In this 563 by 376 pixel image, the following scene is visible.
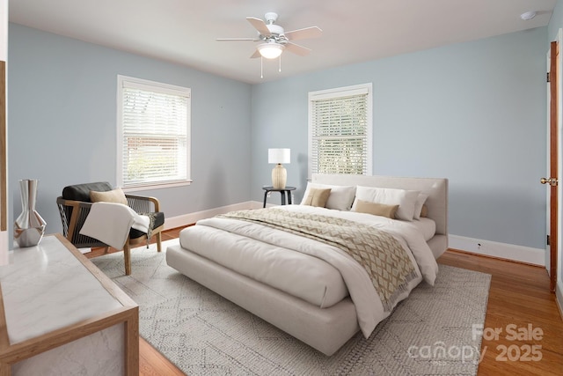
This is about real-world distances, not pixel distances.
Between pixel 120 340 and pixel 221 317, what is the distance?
1.10 metres

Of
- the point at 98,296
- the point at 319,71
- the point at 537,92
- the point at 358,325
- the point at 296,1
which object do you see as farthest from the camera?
the point at 319,71

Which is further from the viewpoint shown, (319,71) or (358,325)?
(319,71)

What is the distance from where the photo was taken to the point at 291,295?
1991 mm

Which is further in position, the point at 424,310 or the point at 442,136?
the point at 442,136

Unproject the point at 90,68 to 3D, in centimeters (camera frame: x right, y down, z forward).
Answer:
(-236, -147, 393)

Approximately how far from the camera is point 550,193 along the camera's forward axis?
2895 millimetres

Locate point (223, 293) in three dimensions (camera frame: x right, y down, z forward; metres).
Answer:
(-0.44, 0.80, 2.41)

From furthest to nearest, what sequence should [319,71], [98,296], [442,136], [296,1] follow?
[319,71], [442,136], [296,1], [98,296]

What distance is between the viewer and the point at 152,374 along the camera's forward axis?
173 centimetres

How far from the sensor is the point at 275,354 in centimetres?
188

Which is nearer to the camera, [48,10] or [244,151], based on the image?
[48,10]

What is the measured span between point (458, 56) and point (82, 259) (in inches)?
171

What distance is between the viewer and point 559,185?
8.32 ft

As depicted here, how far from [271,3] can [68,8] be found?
1.92 meters

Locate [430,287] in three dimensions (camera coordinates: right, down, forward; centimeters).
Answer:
(131, 88, 281)

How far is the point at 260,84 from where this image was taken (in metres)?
6.08

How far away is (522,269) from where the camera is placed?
3.33 meters

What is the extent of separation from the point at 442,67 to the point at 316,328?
3677 mm

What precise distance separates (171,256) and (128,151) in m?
2.16

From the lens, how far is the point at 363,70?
15.4ft

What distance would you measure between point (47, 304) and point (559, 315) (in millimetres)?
3223

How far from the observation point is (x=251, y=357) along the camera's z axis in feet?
6.06
